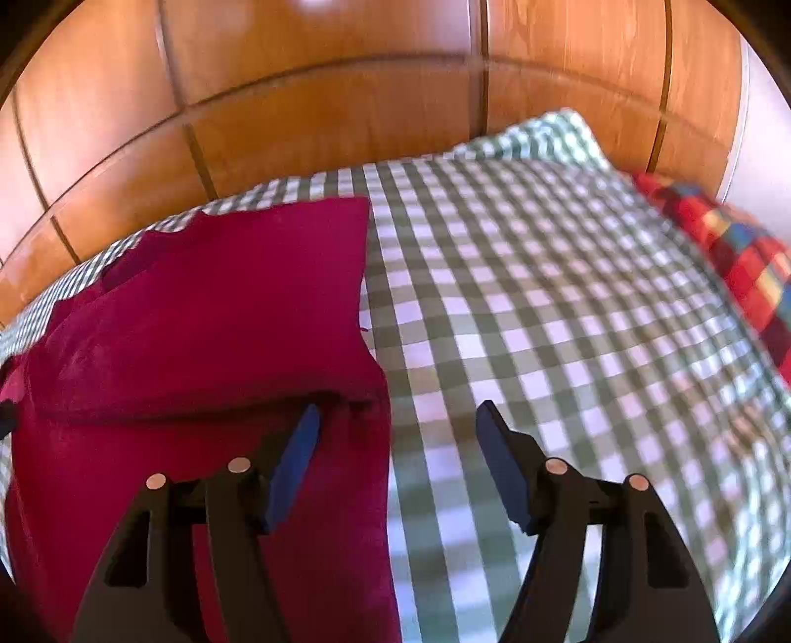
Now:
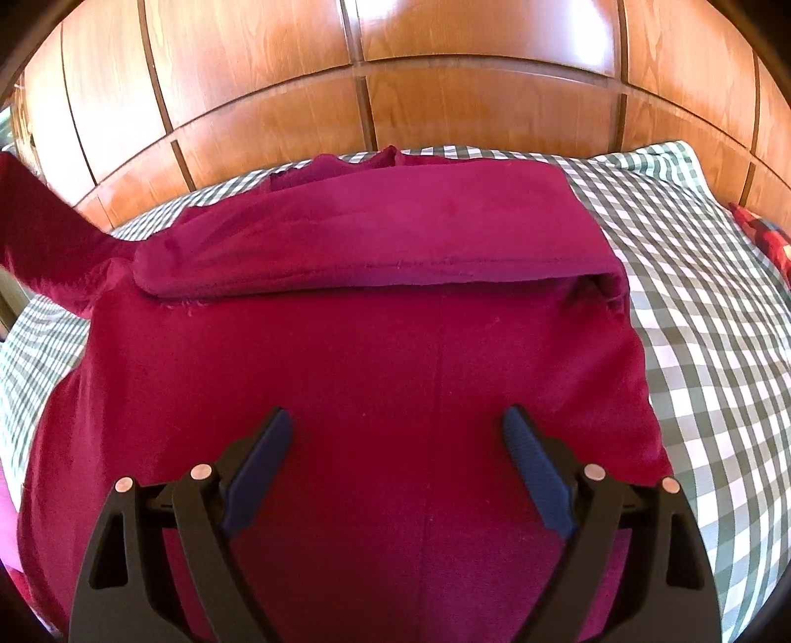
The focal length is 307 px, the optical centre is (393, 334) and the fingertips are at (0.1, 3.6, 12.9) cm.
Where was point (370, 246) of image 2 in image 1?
[128, 380]
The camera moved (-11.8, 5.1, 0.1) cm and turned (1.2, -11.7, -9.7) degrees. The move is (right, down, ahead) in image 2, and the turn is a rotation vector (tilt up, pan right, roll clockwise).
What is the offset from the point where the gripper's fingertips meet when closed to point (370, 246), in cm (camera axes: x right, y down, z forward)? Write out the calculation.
In image 1: (128, 380)
Lens distortion: too large to triangulate
Depth ≈ 15.9 cm
Right of the camera = (x − centre x) × depth ÷ focal length = (370 − 393) × 15.9 ÷ 307 = -1.2 cm
Down from the camera = (y − centre y) × depth ÷ focal length = (246 − 334) × 15.9 ÷ 307 = -4.6 cm
Offset = (right, down, depth) − fingertips = (-1.2, -4.6, 15.9) − (0.1, 3.6, 12.9) = (-1.3, -8.2, 3.0) cm
Between the fingers? no
